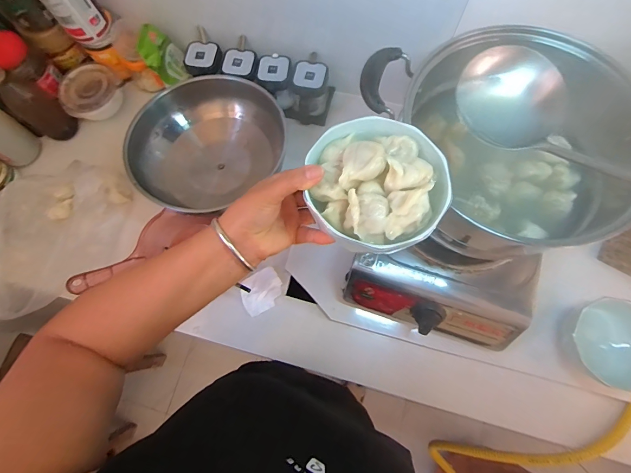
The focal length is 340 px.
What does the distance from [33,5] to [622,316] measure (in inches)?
48.41

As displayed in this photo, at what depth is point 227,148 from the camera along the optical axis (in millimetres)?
654

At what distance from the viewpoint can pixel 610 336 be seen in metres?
0.597

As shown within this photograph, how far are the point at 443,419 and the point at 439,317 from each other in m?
1.059

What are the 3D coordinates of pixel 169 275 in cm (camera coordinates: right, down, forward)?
(-14.3, 3.9, 33.7)

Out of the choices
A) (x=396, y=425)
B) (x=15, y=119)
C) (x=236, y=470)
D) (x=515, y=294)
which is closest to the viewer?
(x=236, y=470)

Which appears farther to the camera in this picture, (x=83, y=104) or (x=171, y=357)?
(x=171, y=357)

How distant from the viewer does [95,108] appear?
0.731 metres

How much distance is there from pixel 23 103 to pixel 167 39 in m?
0.314

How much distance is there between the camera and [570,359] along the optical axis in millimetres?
606

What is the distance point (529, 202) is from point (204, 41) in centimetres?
70.3

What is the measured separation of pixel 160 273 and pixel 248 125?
1.272 feet

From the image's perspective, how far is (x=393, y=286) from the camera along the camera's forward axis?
21.98 inches

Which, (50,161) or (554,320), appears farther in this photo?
(50,161)

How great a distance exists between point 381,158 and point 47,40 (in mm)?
805

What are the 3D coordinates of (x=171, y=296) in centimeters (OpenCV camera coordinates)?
(-14.3, 6.0, 34.2)

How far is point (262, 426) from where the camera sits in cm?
51.4

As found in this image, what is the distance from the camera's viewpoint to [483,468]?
39.57 inches

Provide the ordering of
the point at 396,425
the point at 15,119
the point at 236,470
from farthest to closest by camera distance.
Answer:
the point at 396,425 > the point at 15,119 > the point at 236,470

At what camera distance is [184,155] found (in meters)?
0.661

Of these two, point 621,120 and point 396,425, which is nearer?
point 621,120

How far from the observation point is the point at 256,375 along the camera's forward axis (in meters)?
0.539

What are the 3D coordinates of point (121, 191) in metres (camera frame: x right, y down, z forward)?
(-0.421, -0.098, 0.744)
